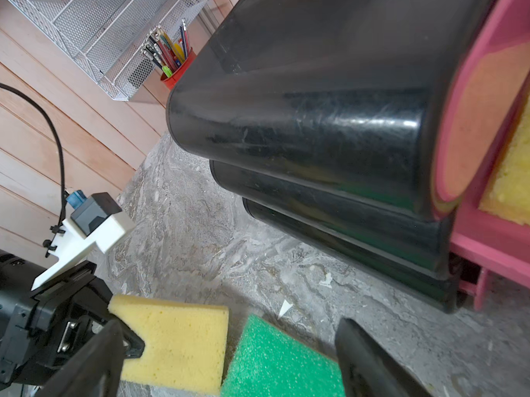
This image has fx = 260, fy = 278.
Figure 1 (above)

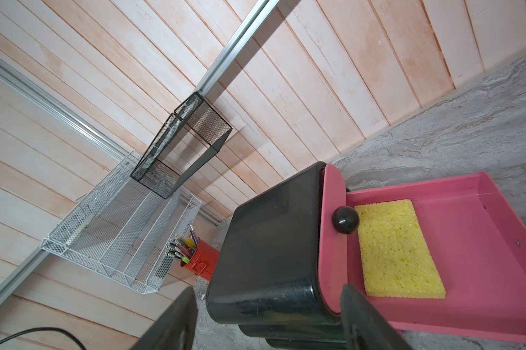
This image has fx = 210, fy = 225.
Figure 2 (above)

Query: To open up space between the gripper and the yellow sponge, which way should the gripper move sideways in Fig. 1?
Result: right
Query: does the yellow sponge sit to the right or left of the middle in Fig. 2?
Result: right
